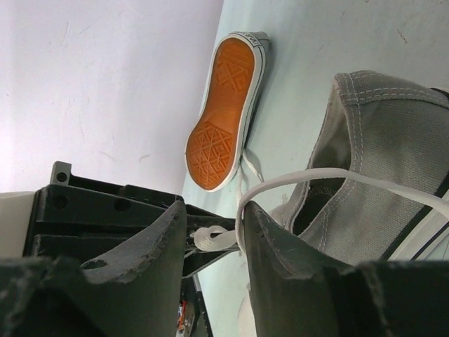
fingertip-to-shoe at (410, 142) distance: 9.4 centimetres
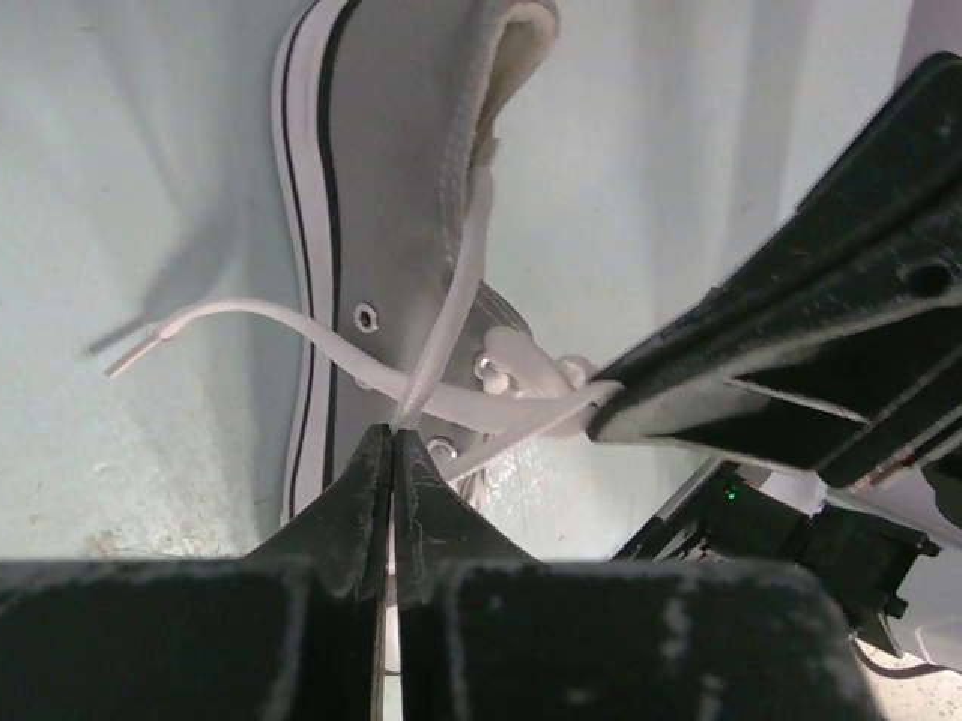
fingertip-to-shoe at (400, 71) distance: 8.7 centimetres
